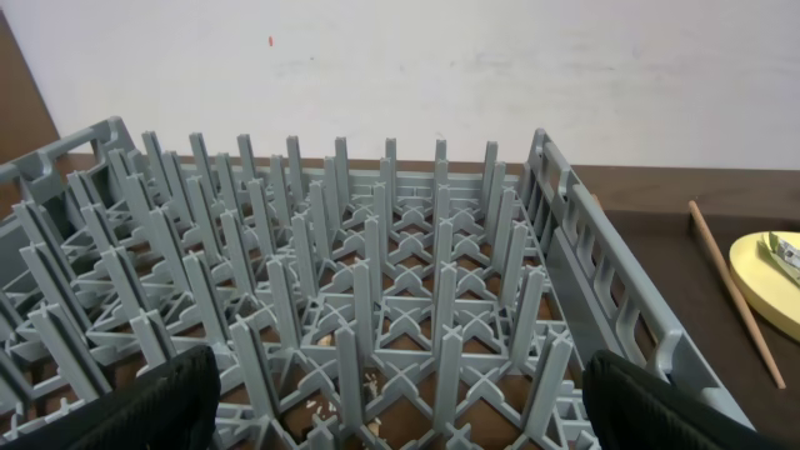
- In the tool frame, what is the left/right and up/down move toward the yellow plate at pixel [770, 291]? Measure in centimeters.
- The gripper should go 32.1 centimeters right and 13.4 centimeters down.
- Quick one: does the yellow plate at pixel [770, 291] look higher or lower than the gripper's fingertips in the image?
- The yellow plate at pixel [770, 291] is higher in the image.
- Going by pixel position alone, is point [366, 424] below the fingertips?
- Yes.
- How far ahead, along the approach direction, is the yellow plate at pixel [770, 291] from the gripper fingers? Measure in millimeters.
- Estimated 220 millimeters.
